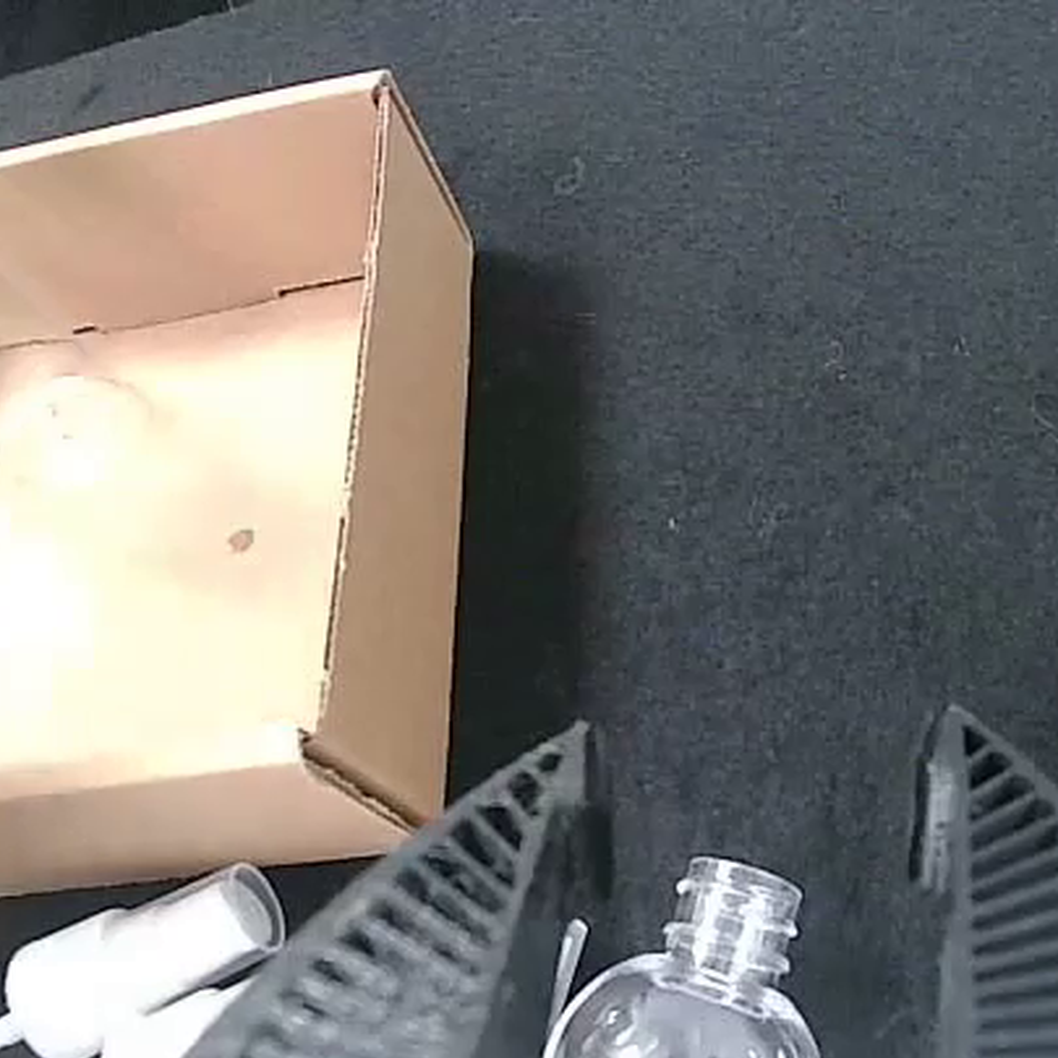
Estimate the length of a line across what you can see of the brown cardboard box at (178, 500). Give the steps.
Actual size: about 15.4 cm
Edge pixels: (178, 116), (178, 871)
Apparent size = 871 - 116 = 755 px
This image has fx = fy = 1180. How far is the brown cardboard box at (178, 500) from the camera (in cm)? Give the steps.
Depth = focal length * actual size / apparent size = 1180 * 15.4 / 755 = 24.1 cm
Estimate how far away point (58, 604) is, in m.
0.27
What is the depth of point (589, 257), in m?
0.28
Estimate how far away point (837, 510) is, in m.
0.24
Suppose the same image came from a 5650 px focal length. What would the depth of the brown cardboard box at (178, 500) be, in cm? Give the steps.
Depth = focal length * actual size / apparent size = 5650 * 15.4 / 755 = 115.2 cm
